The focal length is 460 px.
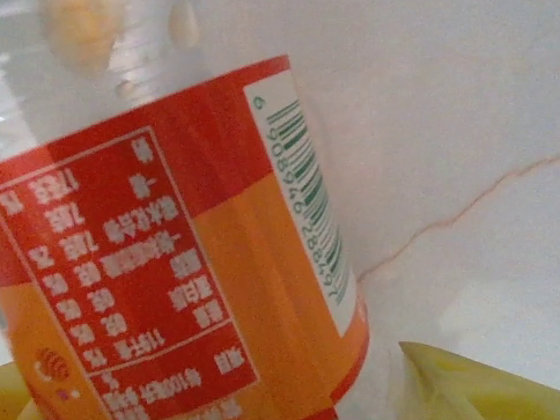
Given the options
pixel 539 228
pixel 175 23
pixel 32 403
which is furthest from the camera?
pixel 539 228

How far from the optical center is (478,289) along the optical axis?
11.9 centimetres

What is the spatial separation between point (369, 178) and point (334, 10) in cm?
3.8

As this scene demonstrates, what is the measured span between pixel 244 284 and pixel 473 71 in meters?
0.078

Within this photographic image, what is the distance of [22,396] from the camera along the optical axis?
0.069 m

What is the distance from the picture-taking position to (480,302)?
0.393 ft

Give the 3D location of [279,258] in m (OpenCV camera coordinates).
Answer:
(0.000, 0.007, 0.068)

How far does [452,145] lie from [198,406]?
0.083m

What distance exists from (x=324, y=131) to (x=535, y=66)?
52 mm

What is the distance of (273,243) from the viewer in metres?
0.068

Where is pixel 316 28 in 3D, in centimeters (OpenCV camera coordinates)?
(0.8, -4.0, 10.0)

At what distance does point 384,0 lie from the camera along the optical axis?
0.101 meters

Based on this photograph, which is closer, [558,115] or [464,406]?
[464,406]

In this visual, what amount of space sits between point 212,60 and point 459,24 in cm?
5.7

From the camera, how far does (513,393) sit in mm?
74

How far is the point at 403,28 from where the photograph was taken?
0.103 m

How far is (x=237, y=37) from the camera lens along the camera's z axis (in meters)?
0.097

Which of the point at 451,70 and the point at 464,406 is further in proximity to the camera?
the point at 451,70

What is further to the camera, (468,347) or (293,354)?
(468,347)

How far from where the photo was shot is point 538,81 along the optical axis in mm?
111

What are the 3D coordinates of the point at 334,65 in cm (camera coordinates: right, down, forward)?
(1.2, -3.2, 10.2)

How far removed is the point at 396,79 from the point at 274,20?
0.100 feet

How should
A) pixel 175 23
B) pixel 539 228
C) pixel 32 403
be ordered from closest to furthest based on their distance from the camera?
pixel 32 403
pixel 175 23
pixel 539 228
